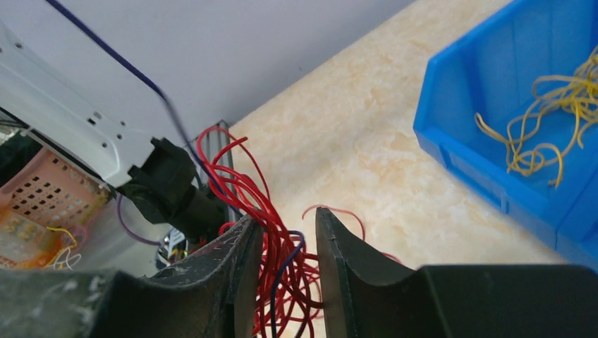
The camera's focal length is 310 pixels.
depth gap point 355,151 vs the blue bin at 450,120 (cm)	11.5
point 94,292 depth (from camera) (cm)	3.2
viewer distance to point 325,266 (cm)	11.8
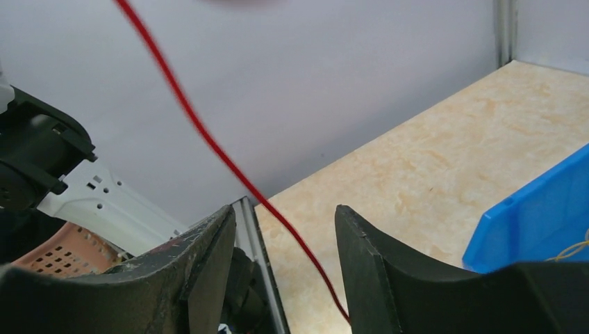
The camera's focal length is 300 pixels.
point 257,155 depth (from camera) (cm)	69.4
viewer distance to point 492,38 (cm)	71.6
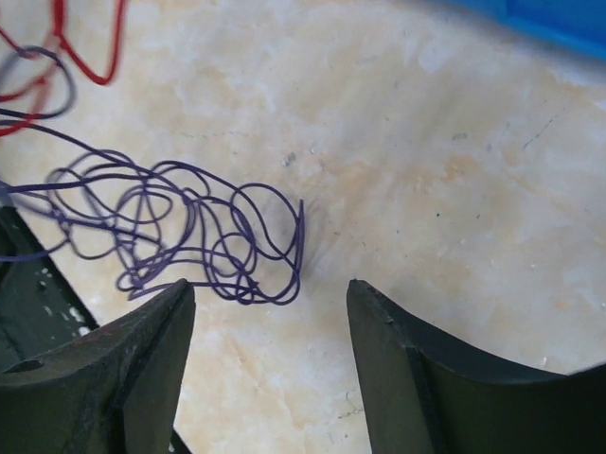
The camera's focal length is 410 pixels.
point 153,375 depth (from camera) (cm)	9.4
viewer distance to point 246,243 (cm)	22.8
